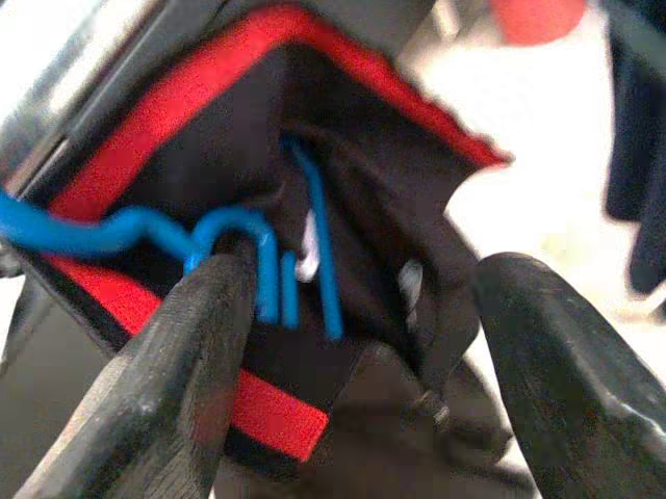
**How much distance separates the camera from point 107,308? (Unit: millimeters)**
91 millimeters

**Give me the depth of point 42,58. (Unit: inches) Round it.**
4 inches

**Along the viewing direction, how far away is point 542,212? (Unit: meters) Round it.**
0.87 meters

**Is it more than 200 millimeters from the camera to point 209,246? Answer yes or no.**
no

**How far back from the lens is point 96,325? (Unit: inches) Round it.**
3 inches

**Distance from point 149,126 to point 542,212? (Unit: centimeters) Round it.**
90 centimeters

